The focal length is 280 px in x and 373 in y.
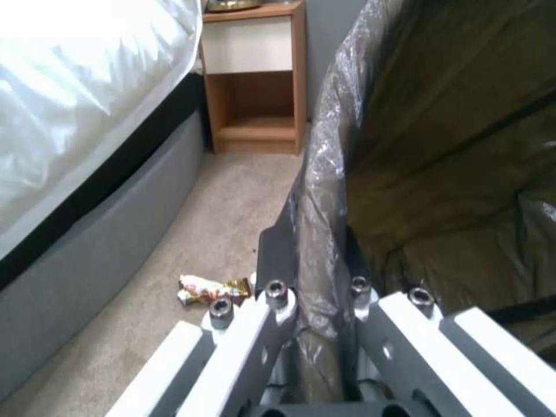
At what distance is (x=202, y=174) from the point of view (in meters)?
1.241

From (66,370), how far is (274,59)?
39.02 inches

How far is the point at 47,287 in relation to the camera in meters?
0.623

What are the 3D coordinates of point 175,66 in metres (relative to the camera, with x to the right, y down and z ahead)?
(-0.327, -0.341, 0.929)

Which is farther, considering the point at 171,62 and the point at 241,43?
the point at 241,43

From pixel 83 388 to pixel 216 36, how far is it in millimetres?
985

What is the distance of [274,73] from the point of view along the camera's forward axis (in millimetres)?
1499

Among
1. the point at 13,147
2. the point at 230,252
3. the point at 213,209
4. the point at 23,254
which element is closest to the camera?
the point at 13,147

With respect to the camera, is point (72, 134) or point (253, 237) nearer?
point (72, 134)

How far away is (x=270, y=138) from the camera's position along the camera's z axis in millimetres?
1315

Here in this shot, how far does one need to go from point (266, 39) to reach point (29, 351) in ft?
3.317

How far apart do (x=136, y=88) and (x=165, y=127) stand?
21.4 centimetres

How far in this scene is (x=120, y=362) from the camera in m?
0.630

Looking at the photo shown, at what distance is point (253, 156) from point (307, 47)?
0.500 metres

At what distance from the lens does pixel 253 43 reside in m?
1.134

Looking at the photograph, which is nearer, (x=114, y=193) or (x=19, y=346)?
(x=19, y=346)

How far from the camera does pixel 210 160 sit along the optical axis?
51.83 inches

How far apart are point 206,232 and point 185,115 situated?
380 millimetres

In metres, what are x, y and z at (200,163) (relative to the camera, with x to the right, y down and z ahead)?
(-0.333, -0.144, 1.256)

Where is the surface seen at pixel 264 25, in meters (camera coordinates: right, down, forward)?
(-0.046, -0.519, 1.098)

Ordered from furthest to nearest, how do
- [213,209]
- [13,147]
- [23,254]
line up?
[213,209]
[23,254]
[13,147]

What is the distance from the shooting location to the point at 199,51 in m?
1.169

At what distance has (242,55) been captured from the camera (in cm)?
116.2
